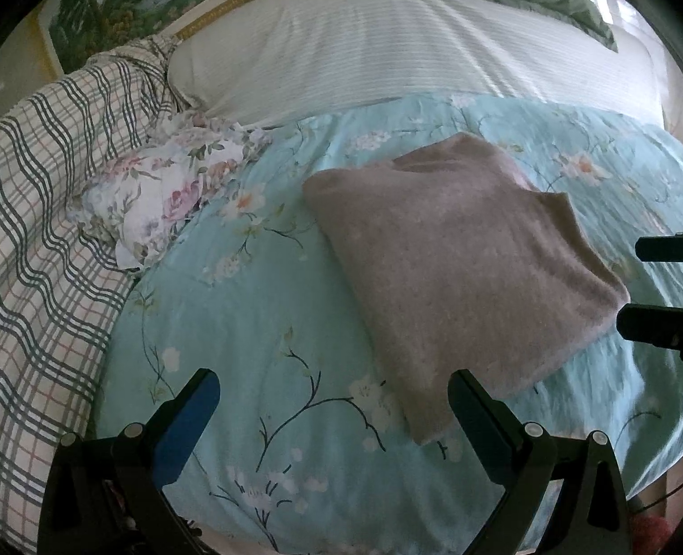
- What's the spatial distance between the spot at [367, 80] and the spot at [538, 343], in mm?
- ~583 mm
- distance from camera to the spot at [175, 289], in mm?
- About 340 mm from the camera.
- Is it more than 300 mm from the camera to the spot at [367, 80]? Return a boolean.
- true
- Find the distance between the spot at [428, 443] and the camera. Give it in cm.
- It's roughly 15.1 cm from the lens.
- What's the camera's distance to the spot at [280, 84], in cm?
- 50.6 cm, roughly.
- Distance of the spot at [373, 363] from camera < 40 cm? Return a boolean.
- true
